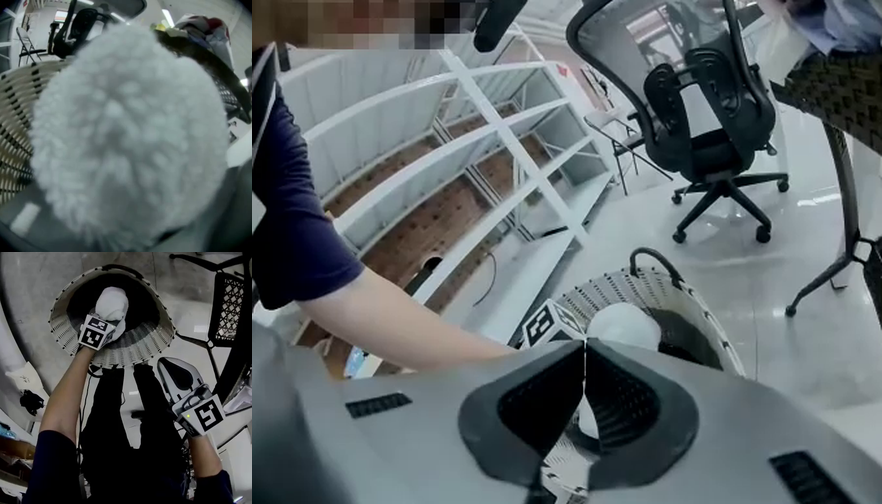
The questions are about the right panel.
The basket at (617,288) sits 0.42 m from the camera.
The z-distance from the camera to the spot at pixel (594,174) is 2.04 m.
Seen from the camera, the spot at pixel (456,277) lies at a depth of 1.37 m.
The depth of the spot at pixel (594,221) is 1.63 m.
Of the spot at pixel (521,102) and the spot at pixel (610,216), the shallower in depth is the spot at pixel (610,216).
The spot at pixel (546,235) has a depth from the camera of 1.71 m.
